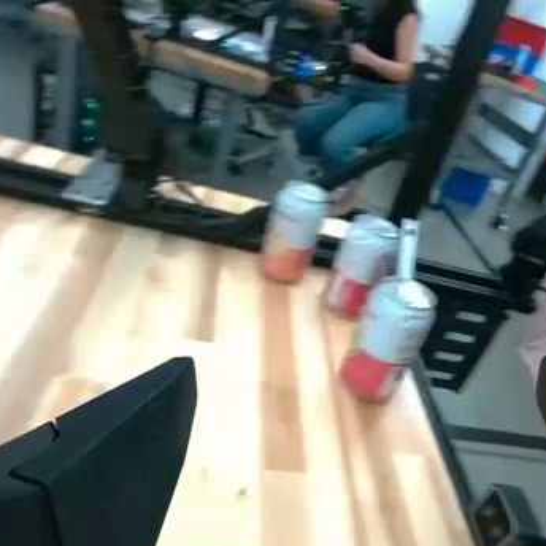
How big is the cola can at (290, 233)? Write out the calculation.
Physical size: about 13.5 cm
Opposite edges: (274, 280), (308, 183)
Size in pixels = sqrt((308 - 274)^2 + (280 - 183)^2) = 103 px
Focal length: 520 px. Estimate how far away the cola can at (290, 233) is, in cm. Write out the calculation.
Distance from the camera = focal length * physical size / size in pixels = 520 * 13.5 / 103 = 68.2 cm
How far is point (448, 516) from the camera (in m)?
0.442
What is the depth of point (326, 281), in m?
0.741
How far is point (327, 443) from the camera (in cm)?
47.1
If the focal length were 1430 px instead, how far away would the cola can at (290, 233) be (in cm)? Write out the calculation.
Distance from the camera = focal length * physical size / size in pixels = 1430 * 13.5 / 103 = 187.4 cm
